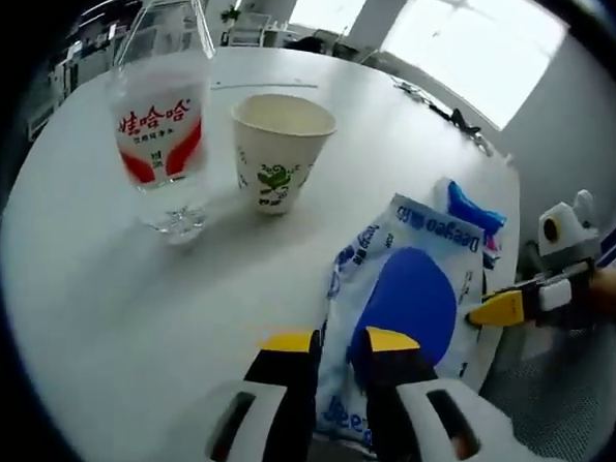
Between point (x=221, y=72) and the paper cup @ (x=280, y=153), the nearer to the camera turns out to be the paper cup @ (x=280, y=153).
